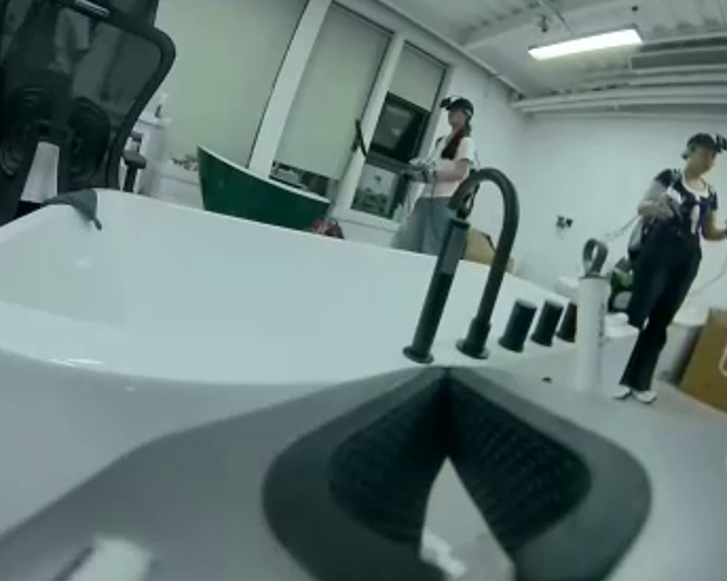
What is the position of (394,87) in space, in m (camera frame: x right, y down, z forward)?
(0.274, -2.299, 3.142)

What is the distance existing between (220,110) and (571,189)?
13.037ft

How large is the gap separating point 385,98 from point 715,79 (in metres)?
3.38

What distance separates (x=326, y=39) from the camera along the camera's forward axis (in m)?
2.65

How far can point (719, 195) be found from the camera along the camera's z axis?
1.68 metres

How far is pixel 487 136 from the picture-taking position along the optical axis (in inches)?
143.46

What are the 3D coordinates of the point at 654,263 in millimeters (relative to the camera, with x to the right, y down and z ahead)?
(1564, -64, 1300)

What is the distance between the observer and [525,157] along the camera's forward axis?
3757mm

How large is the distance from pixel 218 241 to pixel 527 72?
4332 mm

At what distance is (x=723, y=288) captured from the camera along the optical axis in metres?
1.71

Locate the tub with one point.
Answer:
(134, 324)

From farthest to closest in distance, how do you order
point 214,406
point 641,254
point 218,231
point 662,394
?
point 662,394
point 641,254
point 218,231
point 214,406

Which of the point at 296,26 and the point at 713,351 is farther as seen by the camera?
the point at 296,26

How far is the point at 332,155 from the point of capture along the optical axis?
322.0cm

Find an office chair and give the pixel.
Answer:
(70, 102)

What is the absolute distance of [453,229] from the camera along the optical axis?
1.190 ft

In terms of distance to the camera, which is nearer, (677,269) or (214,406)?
(214,406)

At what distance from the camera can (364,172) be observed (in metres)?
3.50

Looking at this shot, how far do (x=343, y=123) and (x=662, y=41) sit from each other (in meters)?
3.23
